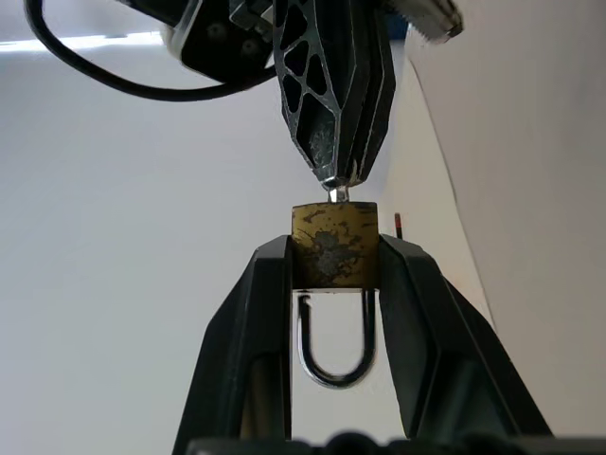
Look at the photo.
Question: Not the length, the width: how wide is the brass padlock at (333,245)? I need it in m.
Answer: Just about 0.021 m.

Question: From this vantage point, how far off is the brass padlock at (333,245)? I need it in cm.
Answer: I'd estimate 9.3 cm.

